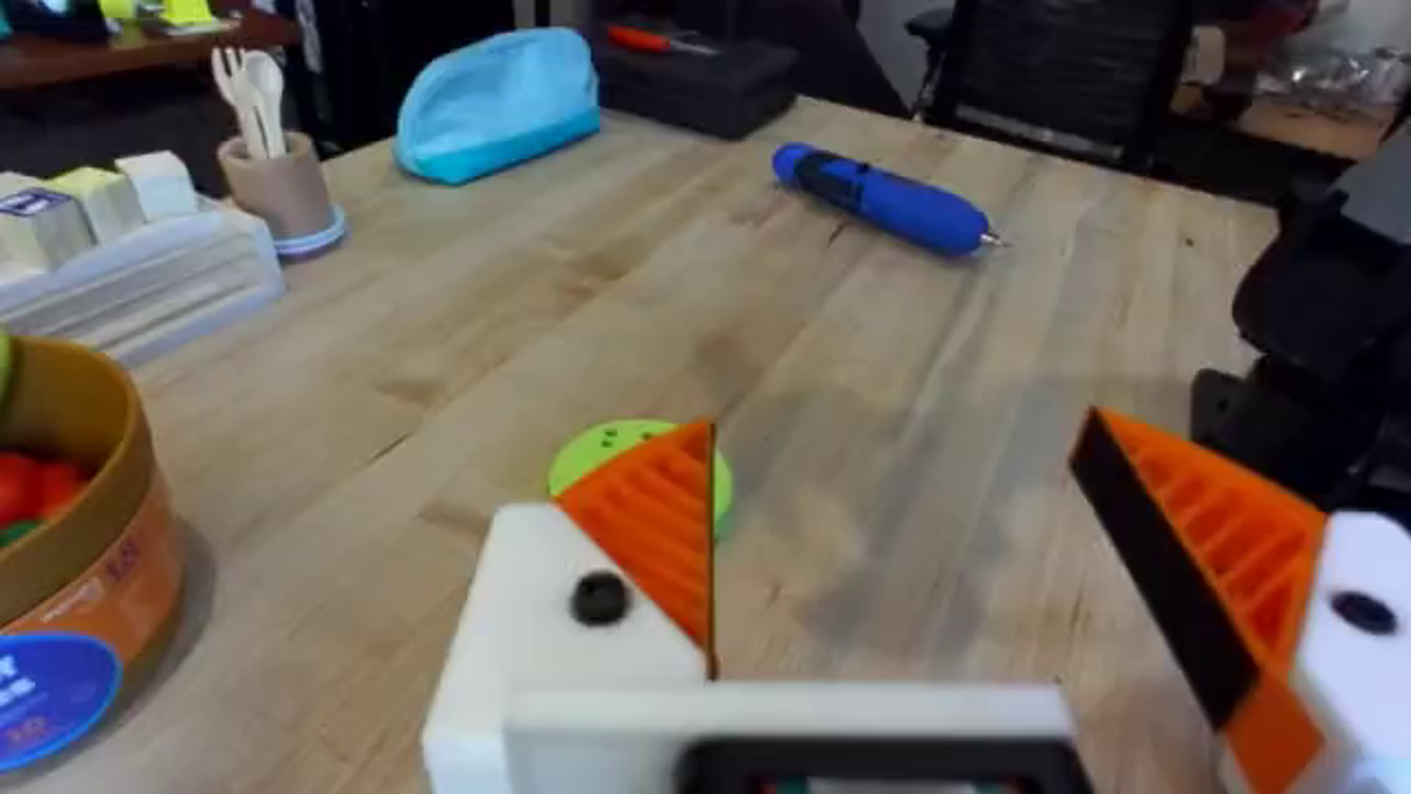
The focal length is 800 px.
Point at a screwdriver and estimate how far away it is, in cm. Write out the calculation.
Position in the image: (918, 210)
Edges: (776, 151), (999, 246)
Size in pixels = √((999 - 776)² + (246 - 151)²) = 242 px
Physical size ≈ 21.2 cm
Depth = focal length × physical size / size in pixels = 800 × 21.2 / 242 = 70.1 cm
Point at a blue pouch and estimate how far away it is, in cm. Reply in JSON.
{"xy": [501, 98], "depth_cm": 70.0}
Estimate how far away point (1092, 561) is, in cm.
39.5
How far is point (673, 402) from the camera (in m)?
0.466
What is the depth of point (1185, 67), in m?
1.519
